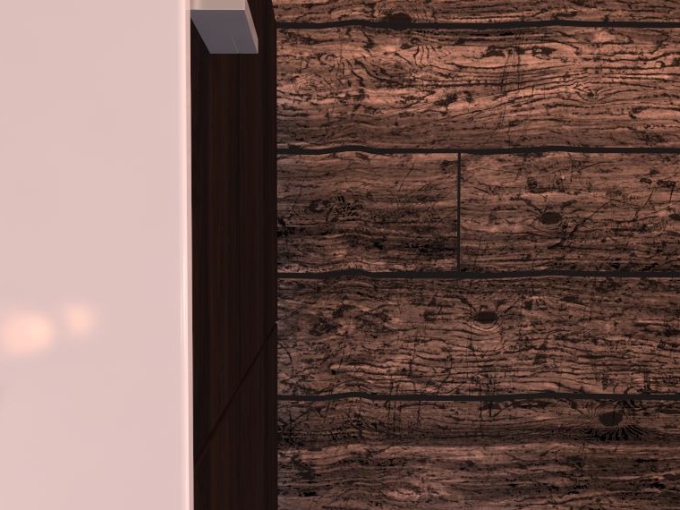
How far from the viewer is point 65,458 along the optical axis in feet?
0.96

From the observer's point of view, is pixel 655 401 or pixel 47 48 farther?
pixel 655 401

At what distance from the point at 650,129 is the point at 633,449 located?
501mm

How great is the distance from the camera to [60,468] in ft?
0.97

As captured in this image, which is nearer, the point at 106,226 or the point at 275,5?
the point at 106,226

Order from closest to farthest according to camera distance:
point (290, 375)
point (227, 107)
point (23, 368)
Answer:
point (23, 368) < point (227, 107) < point (290, 375)

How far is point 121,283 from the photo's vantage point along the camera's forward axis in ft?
0.96

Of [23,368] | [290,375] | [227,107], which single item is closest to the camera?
[23,368]

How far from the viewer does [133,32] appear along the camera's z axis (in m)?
0.29

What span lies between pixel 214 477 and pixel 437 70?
96cm

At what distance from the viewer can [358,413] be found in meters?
1.24

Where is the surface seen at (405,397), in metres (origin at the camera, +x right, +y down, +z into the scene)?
(0.10, 0.22, 1.24)

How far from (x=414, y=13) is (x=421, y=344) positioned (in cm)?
51

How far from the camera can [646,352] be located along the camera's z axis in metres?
1.25

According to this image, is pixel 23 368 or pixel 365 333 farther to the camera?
pixel 365 333

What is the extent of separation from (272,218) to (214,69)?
50 centimetres

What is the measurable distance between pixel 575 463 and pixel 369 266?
17.8 inches

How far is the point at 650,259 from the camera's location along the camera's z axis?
124cm

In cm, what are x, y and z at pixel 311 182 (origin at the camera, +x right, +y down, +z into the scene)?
(-4, -11, 123)

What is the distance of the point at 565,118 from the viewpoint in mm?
1244

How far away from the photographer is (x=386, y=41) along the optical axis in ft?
4.07

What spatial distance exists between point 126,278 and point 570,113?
3.51ft

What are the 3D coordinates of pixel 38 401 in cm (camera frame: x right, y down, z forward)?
(-11, 5, 29)
